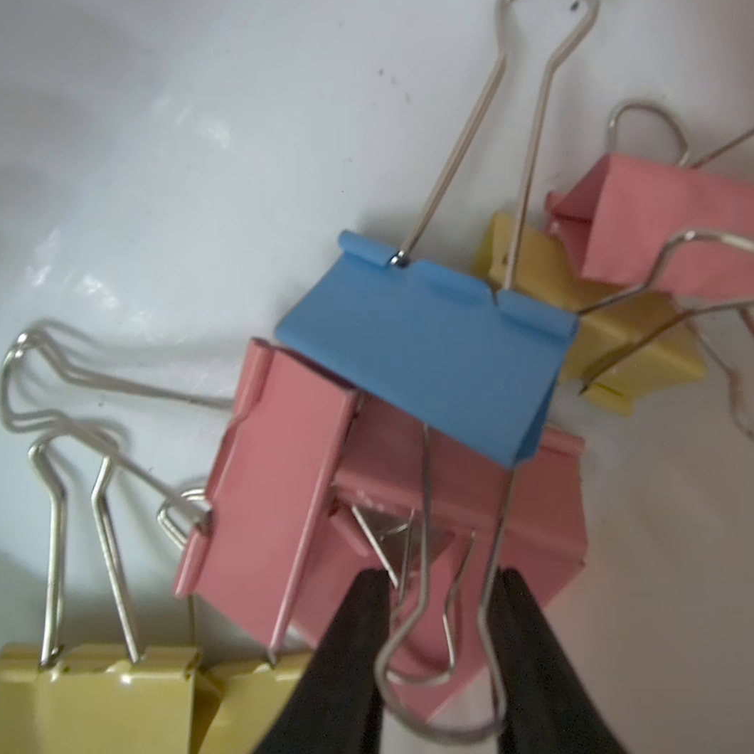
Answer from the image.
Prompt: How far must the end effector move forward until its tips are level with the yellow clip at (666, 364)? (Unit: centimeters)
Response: 2.1 cm.

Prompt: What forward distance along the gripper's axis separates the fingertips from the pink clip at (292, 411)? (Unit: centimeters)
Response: 1.1 cm.

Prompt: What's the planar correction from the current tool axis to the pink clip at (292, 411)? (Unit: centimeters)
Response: Left by 2.9 cm / up by 3.3 cm.

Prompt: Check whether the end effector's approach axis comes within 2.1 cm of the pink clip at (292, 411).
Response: No.

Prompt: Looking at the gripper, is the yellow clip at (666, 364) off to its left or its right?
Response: Right.

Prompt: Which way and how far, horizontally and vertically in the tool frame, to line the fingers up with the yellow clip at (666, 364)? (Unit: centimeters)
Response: Right by 4.5 cm / up by 3.7 cm.

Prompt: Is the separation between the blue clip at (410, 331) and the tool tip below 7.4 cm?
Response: Yes.

